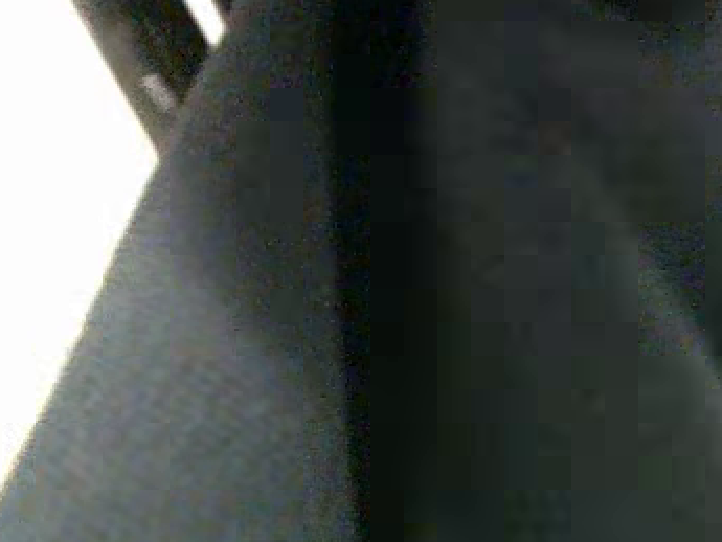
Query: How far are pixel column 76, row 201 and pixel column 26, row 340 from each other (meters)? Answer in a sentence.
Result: distance from pixel column 76, row 201 to pixel column 26, row 340 is roughly 0.104 m
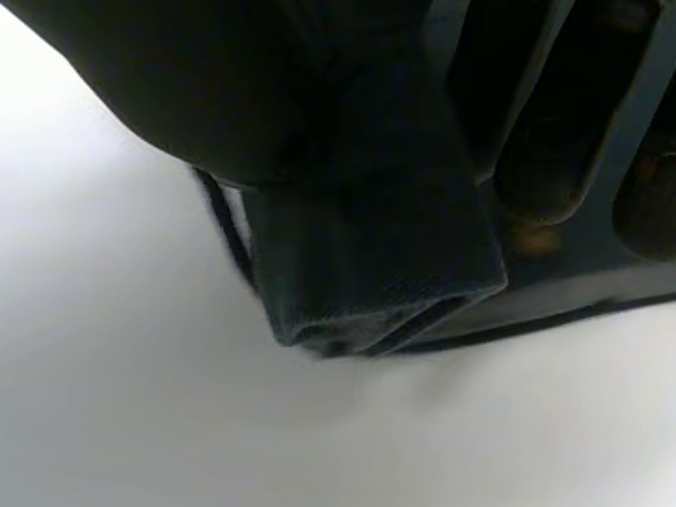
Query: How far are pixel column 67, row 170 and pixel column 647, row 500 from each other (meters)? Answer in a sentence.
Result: distance from pixel column 67, row 170 to pixel column 647, row 500 is roughly 0.216 m
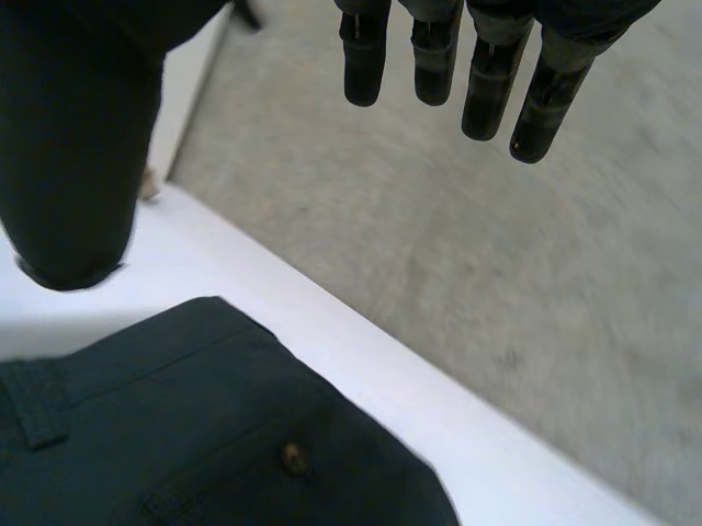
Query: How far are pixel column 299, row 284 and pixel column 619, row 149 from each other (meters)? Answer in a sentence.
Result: distance from pixel column 299, row 284 to pixel column 619, row 149 is roughly 0.487 m
